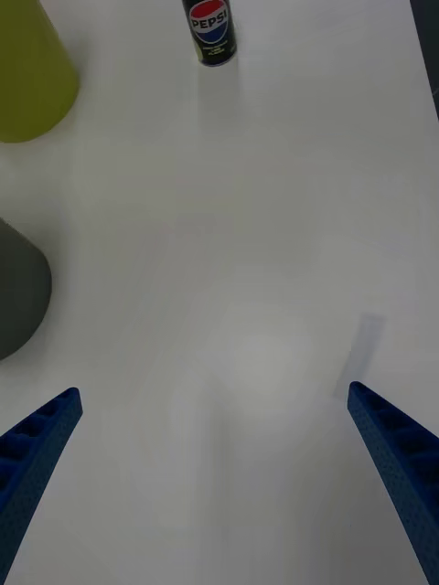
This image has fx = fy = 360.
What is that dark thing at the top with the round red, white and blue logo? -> It is a can of Pepsi.
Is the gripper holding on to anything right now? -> No, nothing
Depth reading at the point at (183,294)? -> About 381mm from the camera.
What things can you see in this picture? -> Pepsi can, yellow-green rounded object, dark grey rounded object, blue gripper fingers, white surface
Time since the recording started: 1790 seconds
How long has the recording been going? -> The recording has been going for 1790 seconds.
How far does the point at (124,199) sit from the can near (210,32)? -> About 223mm apart.
